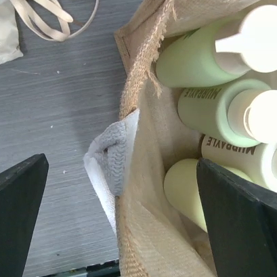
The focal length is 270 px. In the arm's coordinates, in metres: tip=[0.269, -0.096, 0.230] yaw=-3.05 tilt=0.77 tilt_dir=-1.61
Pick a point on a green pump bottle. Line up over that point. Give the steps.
Green pump bottle: pixel (200, 62)
Where the gripper would land: (121, 161)
Error right in the image: about 0.084 m
Error up in the image: about 0.071 m
Image right, in the arm's axes = (cos(yaw), sin(yaw)) = (cos(-3.05), sin(-3.05)) = (-0.996, -0.091)
Image up, in the arm's axes = (-sin(yaw), cos(yaw)) = (0.091, -0.996)
Move = error right * image right + error up * image up = 0.084 * (-0.996, -0.091) + 0.071 * (0.091, -0.996) = (-0.077, -0.078) m
Goal = tip + move = (0.269, -0.096) + (-0.077, -0.078) = (0.192, -0.174) m
Distance to move = sqrt((-0.077)^2 + (-0.078)^2) = 0.110 m
Lined up to begin with (within 0.02 m)? 0.110 >= 0.02, so no
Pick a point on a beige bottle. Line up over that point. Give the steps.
Beige bottle: pixel (254, 160)
Where the gripper would land: (121, 161)
Error right in the image: about 0.147 m
Error up in the image: about -0.025 m
Image right, in the arm's axes = (cos(yaw), sin(yaw)) = (cos(-3.05), sin(-3.05)) = (-0.996, -0.091)
Image up, in the arm's axes = (-sin(yaw), cos(yaw)) = (0.091, -0.996)
Move = error right * image right + error up * image up = 0.147 * (-0.996, -0.091) + (-0.025) * (0.091, -0.996) = (-0.149, 0.012) m
Goal = tip + move = (0.269, -0.096) + (-0.149, 0.012) = (0.120, -0.084) m
Distance to move = sqrt((-0.149)^2 + 0.012^2) = 0.149 m
Lined up to begin with (within 0.02 m)? 0.149 >= 0.02, so no
